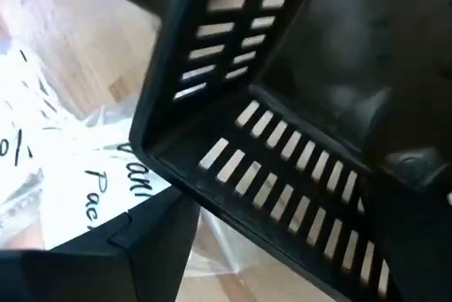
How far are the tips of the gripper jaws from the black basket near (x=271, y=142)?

19mm away.

